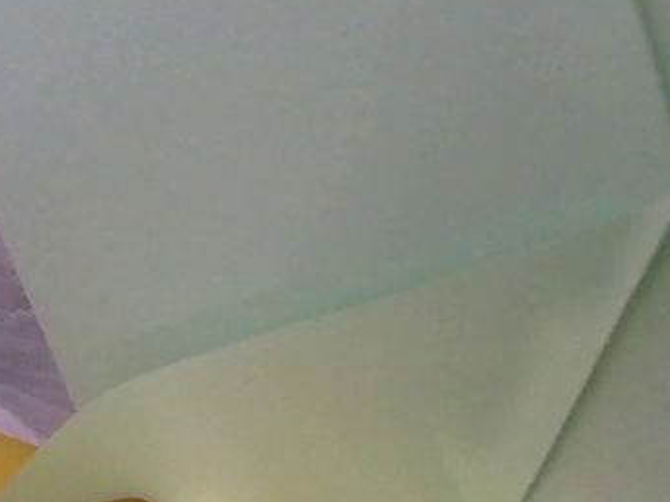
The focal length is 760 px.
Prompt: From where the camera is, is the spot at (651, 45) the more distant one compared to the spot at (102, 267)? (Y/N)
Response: N

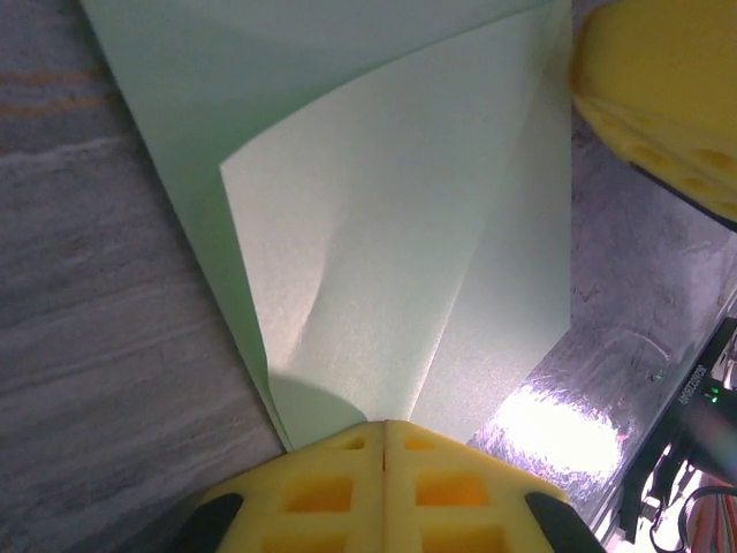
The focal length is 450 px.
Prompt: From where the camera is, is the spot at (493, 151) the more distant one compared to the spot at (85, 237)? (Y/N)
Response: Y

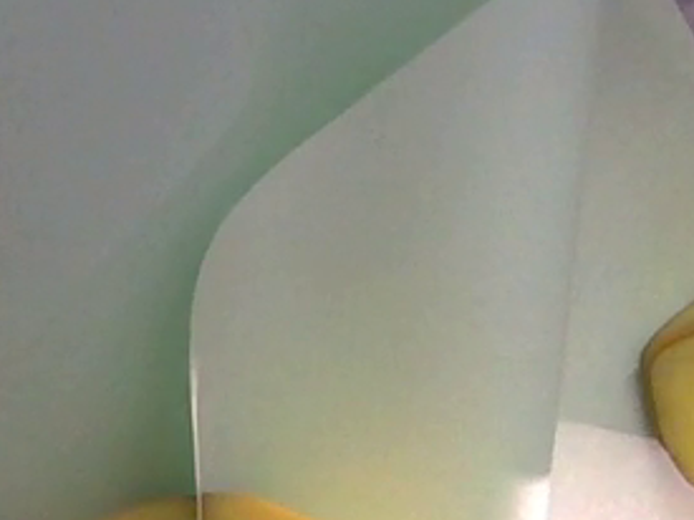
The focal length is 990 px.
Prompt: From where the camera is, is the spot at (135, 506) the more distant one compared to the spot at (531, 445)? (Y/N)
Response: N

